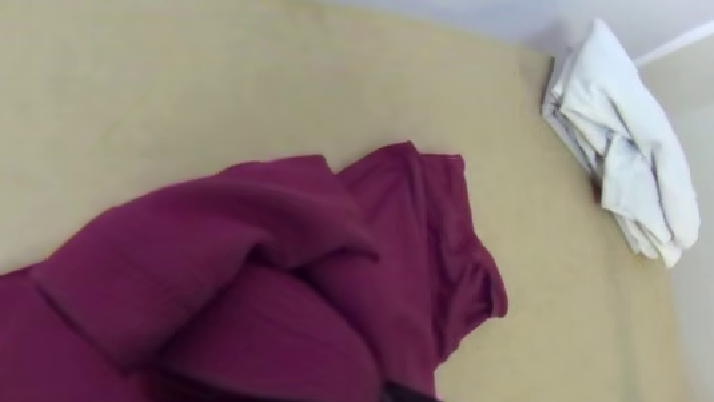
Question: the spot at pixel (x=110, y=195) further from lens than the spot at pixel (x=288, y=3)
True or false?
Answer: False.

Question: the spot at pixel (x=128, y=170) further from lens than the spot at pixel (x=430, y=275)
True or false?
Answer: False.

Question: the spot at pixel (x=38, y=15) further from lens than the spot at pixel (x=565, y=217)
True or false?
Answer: False.

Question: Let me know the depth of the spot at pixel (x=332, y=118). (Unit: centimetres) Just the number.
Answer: 36.3

